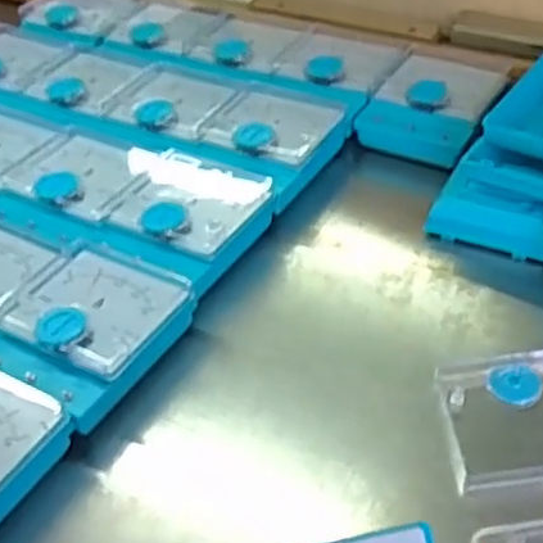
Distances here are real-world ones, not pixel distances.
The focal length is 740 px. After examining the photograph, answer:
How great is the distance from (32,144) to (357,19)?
13.36 inches

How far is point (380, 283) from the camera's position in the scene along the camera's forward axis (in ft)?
1.746

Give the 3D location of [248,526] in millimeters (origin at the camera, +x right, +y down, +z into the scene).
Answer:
(-13, 145, 412)

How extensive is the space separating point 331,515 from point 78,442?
6.31 inches

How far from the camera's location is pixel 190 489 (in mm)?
429

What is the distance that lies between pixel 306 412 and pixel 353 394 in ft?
0.105

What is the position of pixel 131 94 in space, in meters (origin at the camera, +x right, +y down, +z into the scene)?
(-0.119, -0.152, 0.691)

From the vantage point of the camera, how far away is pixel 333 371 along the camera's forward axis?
18.83 inches

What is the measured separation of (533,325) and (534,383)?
5.7 centimetres

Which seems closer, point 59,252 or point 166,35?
point 59,252

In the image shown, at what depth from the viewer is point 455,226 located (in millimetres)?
557

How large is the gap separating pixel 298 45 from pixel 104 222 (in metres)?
0.276

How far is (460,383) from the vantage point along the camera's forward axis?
0.452 metres

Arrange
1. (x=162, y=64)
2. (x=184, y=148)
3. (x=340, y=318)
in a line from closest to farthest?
(x=340, y=318) → (x=184, y=148) → (x=162, y=64)

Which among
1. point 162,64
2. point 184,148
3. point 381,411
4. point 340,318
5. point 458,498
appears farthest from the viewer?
point 162,64

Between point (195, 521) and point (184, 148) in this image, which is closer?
point (195, 521)

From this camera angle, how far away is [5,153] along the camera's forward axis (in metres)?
0.641

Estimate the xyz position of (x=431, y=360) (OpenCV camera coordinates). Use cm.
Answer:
(10.4, 5.8, 47.2)

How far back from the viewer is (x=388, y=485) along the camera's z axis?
1.371 ft

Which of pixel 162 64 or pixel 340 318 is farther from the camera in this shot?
pixel 162 64

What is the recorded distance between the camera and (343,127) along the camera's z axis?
642 millimetres

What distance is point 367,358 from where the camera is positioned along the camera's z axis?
480mm

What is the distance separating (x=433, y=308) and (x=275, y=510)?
0.592 ft
